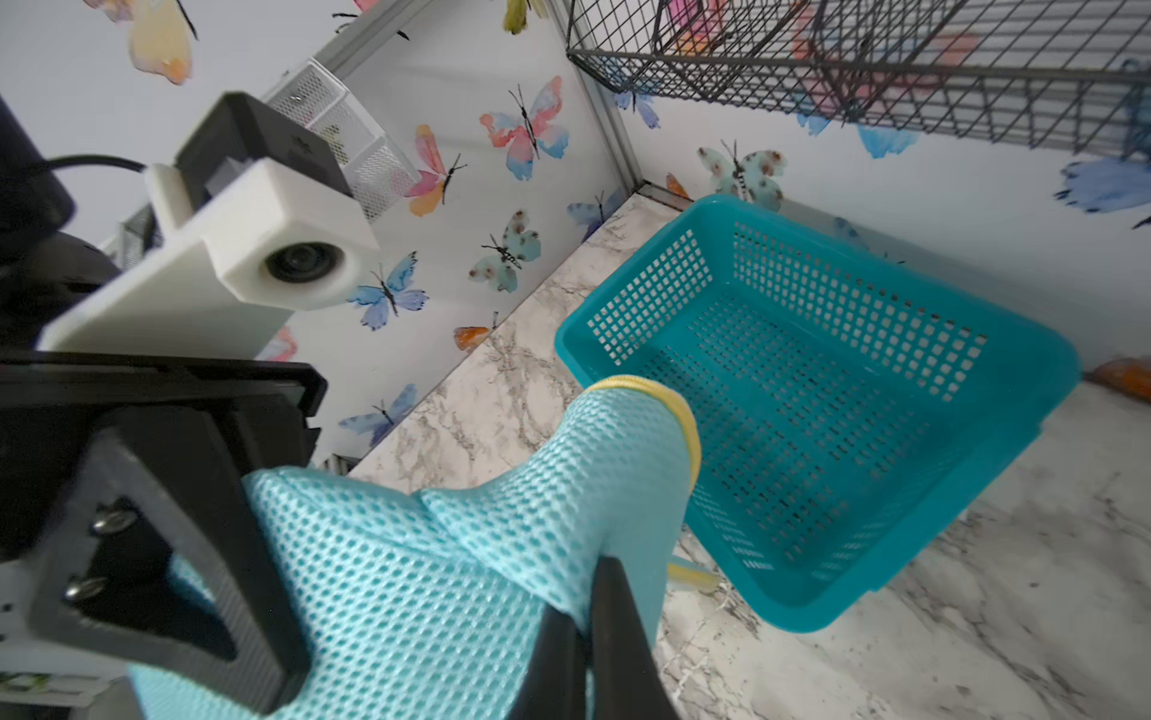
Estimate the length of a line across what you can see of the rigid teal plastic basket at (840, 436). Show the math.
Physical size ≈ 35.6 cm
Edge pixels: (673, 221), (953, 521)
Apparent size = √((953 - 673)² + (521 - 221)²) = 410 px
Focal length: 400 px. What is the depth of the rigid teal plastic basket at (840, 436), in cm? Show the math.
Distance = focal length × physical size / apparent size = 400 × 35.6 / 410 = 34.7 cm
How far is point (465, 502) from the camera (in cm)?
9.6
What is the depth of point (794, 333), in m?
0.45
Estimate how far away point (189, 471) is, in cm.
10.0
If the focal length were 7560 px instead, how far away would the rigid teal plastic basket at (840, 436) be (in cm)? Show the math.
Distance = focal length × physical size / apparent size = 7560 × 35.6 / 410 = 656.4 cm
